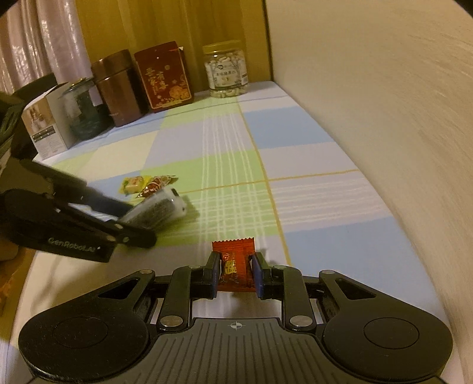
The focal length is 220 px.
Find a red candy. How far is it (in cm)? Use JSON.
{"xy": [235, 267], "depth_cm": 13.8}
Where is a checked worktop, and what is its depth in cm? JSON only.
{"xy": [310, 189], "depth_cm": 23.0}
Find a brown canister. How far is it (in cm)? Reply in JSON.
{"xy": [115, 87], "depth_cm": 43.2}
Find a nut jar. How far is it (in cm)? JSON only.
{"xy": [226, 70], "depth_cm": 44.1}
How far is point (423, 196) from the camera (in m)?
0.14
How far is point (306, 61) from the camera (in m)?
0.32
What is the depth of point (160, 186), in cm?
25.9
